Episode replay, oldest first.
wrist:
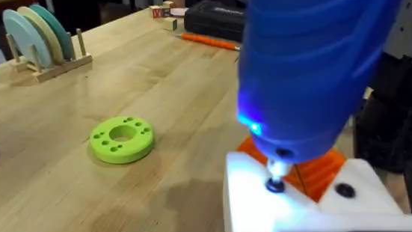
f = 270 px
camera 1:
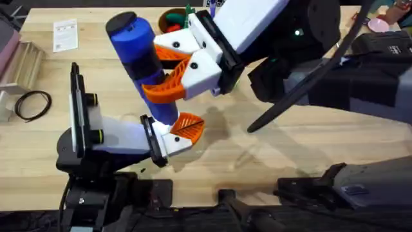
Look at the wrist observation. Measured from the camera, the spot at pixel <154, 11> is 89.9 cm away.
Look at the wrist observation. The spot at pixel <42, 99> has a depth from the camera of 48.5 cm.
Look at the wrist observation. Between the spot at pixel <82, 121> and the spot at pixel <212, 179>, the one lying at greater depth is the spot at pixel <82, 121>.
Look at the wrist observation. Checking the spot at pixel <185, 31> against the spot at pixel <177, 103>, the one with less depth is the spot at pixel <177, 103>.
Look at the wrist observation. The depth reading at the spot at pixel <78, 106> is 47.6 cm.
